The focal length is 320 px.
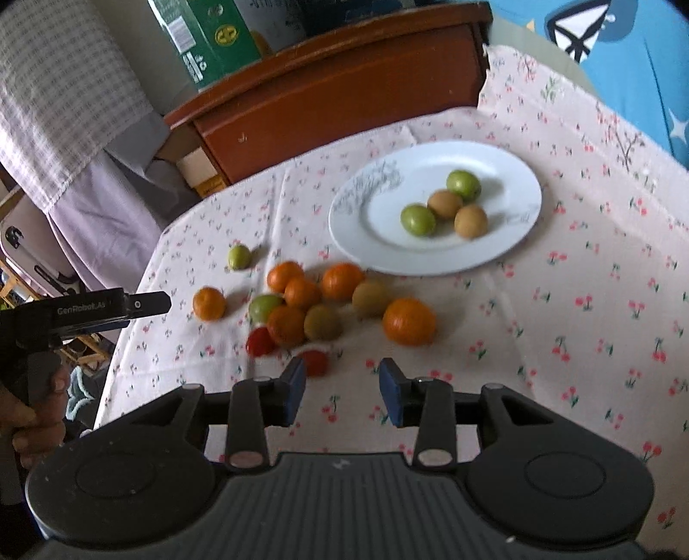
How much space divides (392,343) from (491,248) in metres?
0.104

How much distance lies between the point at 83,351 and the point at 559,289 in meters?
1.245

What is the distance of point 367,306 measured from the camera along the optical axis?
0.230 metres

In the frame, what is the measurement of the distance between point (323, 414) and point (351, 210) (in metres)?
0.201

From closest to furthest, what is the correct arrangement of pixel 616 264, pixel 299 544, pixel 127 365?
1. pixel 299 544
2. pixel 616 264
3. pixel 127 365

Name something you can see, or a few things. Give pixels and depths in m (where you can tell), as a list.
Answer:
- cherry-print tablecloth (560, 344): 0.168 m
- white plate (430, 262): 0.237 m
- blue cushion (624, 64)

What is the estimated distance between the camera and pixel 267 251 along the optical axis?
13.65 inches

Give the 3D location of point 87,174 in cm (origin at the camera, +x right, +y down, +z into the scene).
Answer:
(-53.0, -24.1, 48.6)

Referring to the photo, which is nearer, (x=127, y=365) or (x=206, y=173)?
(x=127, y=365)

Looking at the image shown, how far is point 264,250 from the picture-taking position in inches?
13.78

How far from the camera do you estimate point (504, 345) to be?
18.5 cm

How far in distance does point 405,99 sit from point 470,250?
0.978 feet

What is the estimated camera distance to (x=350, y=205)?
324 millimetres

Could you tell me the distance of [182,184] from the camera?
63.1 cm

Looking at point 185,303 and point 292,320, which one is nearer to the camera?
point 292,320

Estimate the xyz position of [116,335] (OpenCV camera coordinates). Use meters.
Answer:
(-0.699, 0.144, 0.818)

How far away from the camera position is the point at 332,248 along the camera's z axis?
31.2 centimetres

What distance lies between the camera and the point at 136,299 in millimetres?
216
